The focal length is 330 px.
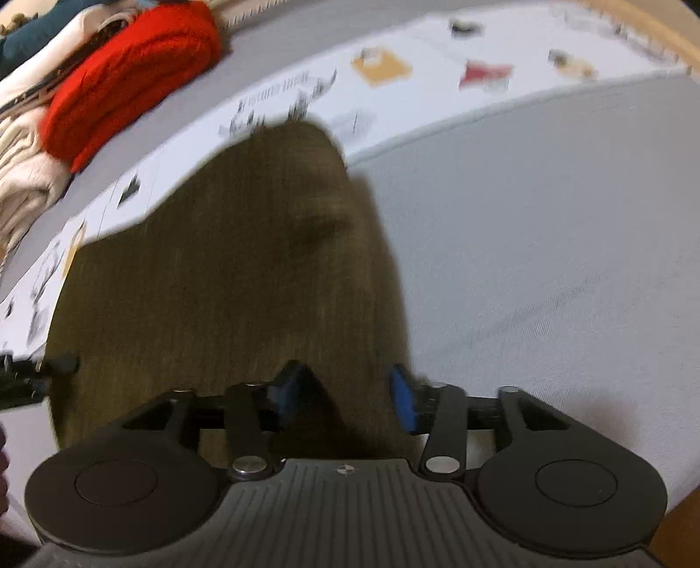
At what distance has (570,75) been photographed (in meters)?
0.283

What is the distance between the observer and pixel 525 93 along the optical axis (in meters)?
0.287

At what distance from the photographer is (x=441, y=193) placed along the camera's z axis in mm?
258

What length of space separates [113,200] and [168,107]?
1.019 feet

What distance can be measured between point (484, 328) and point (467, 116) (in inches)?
9.09

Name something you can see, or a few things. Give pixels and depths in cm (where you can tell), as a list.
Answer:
- pants [236, 279]
- cream blanket [22, 165]
- red folded garment [131, 74]: 54.0 cm

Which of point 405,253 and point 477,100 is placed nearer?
point 405,253

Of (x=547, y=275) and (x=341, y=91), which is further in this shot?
(x=341, y=91)

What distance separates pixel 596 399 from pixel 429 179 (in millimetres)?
218

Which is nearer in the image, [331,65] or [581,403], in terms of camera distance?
[581,403]

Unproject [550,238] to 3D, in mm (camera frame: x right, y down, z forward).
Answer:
(151, -42, 212)

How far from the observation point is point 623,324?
16.7 centimetres

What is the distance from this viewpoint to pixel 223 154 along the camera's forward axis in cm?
21.7

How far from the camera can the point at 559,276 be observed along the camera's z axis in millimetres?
198

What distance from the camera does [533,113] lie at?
0.886 ft

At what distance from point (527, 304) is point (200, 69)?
0.876 meters

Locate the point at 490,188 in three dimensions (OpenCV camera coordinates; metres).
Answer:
(0.117, -0.089, 0.246)

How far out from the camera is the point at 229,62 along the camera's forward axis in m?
0.621
